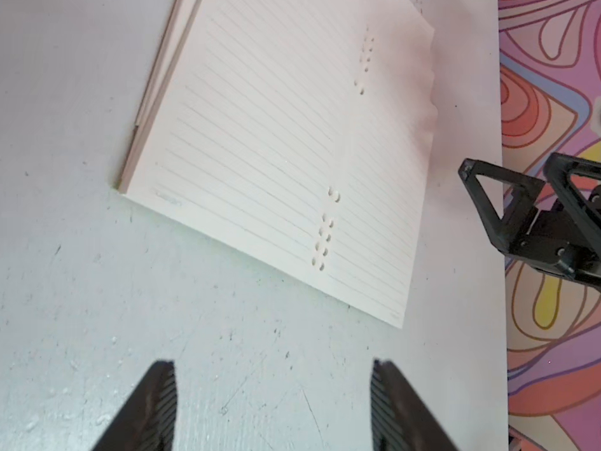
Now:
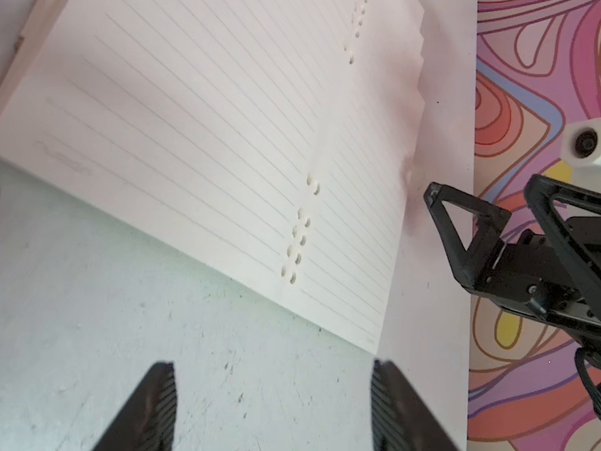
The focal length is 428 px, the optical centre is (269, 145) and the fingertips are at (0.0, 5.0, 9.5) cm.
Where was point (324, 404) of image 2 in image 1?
[355, 366]
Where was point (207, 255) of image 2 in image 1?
[255, 251]
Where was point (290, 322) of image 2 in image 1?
[323, 300]
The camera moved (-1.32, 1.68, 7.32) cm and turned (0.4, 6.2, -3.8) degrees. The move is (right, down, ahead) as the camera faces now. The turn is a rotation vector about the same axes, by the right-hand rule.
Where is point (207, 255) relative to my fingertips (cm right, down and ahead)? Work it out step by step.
Same point in image 1: (255, 251)
Lens distortion: small
With the camera's turn undone = (255, 251) rotated by (-0.4, -6.2, 3.8) degrees = (201, 253)
Shift in x = 201 − 207 = -6 px, too small to triangulate
Depth ≈ 18.0 cm
Right of the camera ≈ -2.6 cm
Down from the camera ≈ 4.4 cm
Offset = (right, down, depth) − fingertips = (-2.6, 4.4, 18.0) − (0.0, 5.0, 9.5) = (-2.6, -0.6, 8.5) cm
Between the fingers? no
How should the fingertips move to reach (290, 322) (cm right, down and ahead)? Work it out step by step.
Same point in image 1: (323, 300)
Lens distortion: small, but non-square pixels can throw off triangulation
Depth ≈ 23.3 cm
Right of the camera ≈ 1.1 cm
Down from the camera ≈ 9.0 cm
Offset = (right, down, depth) − fingertips = (1.1, 9.0, 23.3) − (0.0, 5.0, 9.5) = (1.1, 4.0, 13.8) cm
Between the fingers? no
